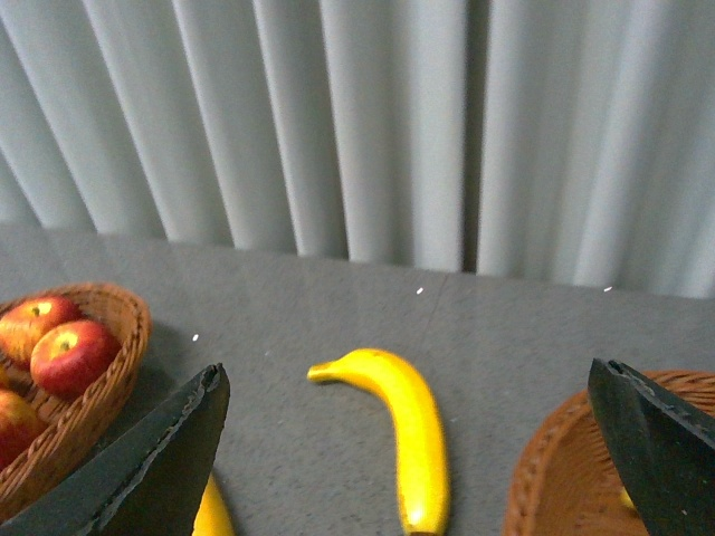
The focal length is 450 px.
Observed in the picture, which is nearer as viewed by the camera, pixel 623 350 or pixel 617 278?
pixel 623 350

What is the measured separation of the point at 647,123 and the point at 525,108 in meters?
0.12

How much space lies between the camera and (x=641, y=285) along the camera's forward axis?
20.97 inches

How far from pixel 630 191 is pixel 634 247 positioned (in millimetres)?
78

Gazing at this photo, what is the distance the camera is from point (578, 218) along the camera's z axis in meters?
0.51

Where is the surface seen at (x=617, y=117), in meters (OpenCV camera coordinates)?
(0.252, -0.152, 0.428)

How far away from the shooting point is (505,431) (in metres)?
0.36

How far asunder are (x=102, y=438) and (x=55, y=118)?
0.54 meters

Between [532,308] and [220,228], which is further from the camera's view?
[220,228]

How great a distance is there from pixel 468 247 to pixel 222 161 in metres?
0.35

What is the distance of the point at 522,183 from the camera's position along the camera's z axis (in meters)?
0.51

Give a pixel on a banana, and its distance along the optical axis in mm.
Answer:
(415, 430), 331 mm

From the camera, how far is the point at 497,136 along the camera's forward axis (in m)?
0.47

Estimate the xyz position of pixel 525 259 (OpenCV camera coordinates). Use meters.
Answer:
(0.212, -0.018, 0.563)

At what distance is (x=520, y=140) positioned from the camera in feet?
1.56

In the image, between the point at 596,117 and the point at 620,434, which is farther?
the point at 596,117

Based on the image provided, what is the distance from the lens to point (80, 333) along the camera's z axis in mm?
420

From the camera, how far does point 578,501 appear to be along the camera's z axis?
0.29 meters
